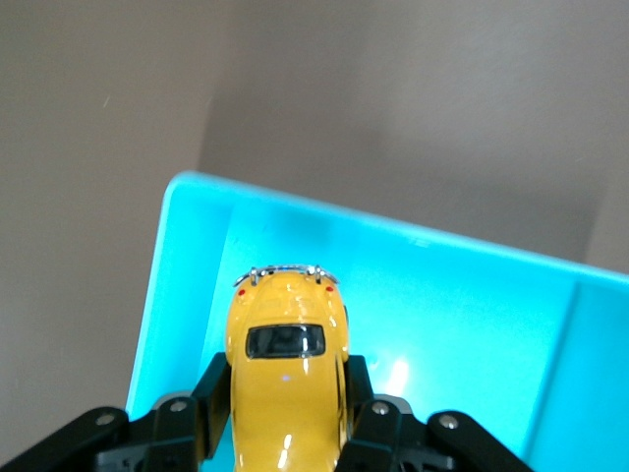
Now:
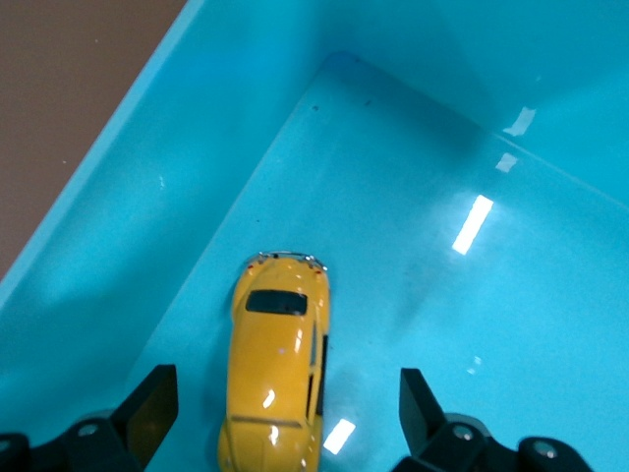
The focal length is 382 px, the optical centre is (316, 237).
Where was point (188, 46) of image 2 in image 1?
[156, 293]
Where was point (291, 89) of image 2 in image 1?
[218, 237]
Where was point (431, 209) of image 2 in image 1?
hidden
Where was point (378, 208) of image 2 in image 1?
hidden
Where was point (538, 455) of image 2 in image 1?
on the gripper
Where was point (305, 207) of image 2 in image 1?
hidden
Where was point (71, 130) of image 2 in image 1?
[104, 290]
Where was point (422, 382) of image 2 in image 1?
on the gripper
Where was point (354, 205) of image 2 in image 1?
hidden
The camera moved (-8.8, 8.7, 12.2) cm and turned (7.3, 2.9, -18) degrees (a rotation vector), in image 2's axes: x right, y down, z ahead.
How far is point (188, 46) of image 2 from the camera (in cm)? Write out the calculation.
Match in image 1: (156, 293)
Lens distortion: small
With the camera's turn undone = (156, 293) rotated by (-7.3, -2.9, 18) degrees = (112, 287)
Parallax in y = 287 - 46 = 241 px
Pixels from centre = 287 - 237 = 50 px
Depth = (focal length · move down - pixels from centre · move ahead) / parallax = (382 · 8.7 - 50 · 12.2) / 241 = (3323.4 - 610) / 241 = 2713.4 / 241 = 11.3 cm
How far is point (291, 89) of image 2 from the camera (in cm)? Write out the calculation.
Match in image 1: (218, 237)
Lens distortion: small
With the camera's turn undone = (218, 237) rotated by (-7.3, -2.9, 18) degrees = (194, 251)
Parallax in y = 251 - 89 = 162 px
Pixels from centre = 251 - 237 = 14 px
Depth = (focal length · move down - pixels from centre · move ahead) / parallax = (382 · 8.7 - 14 · 12.2) / 162 = (3323.4 - 170.8) / 162 = 3152.6 / 162 = 19.5 cm
